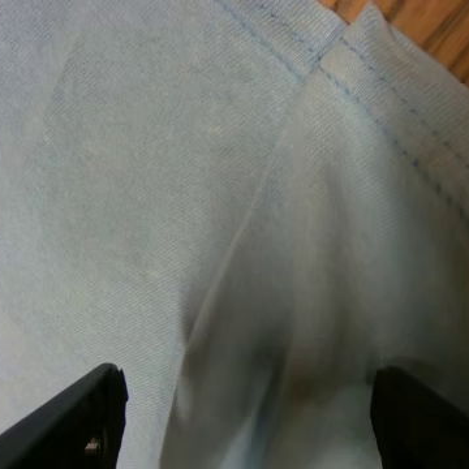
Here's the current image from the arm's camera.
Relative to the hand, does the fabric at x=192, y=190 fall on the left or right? left
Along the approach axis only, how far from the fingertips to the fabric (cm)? 3 cm
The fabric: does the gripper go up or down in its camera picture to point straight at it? up
